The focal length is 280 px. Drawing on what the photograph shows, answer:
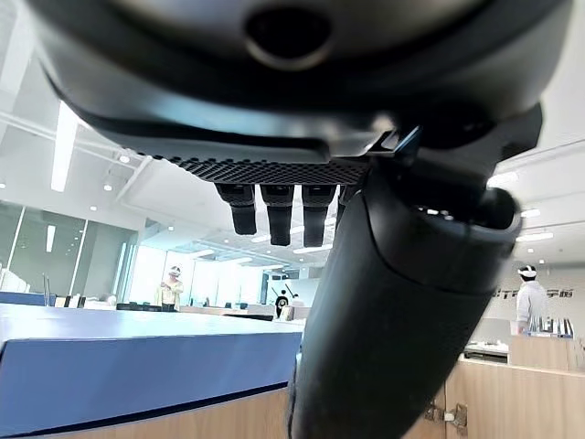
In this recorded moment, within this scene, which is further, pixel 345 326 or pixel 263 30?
pixel 345 326

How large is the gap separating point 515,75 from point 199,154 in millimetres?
65

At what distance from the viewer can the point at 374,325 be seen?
0.197ft

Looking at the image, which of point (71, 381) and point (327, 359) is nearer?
point (327, 359)

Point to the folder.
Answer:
(138, 367)

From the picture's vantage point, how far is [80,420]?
4.57 inches

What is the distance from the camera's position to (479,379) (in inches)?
21.51

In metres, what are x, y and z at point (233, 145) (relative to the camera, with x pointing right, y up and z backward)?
(-0.016, 0.019, -0.063)

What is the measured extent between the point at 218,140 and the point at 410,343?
61 millimetres

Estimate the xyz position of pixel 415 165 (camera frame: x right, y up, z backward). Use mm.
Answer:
(21, 12, -54)

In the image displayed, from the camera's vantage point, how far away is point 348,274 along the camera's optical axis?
0.06 m

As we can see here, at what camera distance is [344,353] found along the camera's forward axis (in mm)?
66

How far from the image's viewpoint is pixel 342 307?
64 millimetres

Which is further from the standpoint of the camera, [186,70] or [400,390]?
[400,390]

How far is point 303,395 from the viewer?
0.258 ft

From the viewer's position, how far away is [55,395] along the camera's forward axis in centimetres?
11.1

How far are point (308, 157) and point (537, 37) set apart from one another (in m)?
0.04

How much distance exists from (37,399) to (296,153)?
14.0cm
